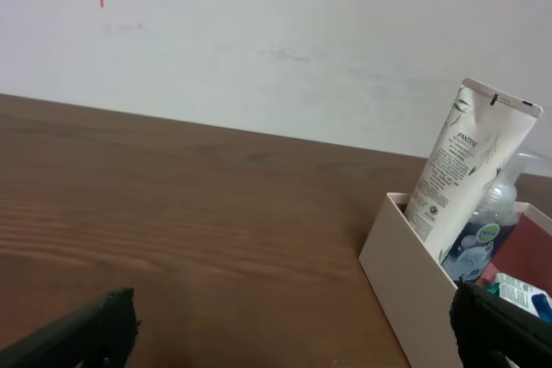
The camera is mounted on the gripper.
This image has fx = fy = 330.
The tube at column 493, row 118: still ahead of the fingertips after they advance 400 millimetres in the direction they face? no
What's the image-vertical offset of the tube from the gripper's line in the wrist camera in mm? 9 millimetres up
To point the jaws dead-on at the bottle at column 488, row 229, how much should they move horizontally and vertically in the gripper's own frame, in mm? 191 millimetres to the right / 104 millimetres down
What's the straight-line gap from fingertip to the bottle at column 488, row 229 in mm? 291 millimetres
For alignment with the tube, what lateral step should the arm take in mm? 153 millimetres to the right
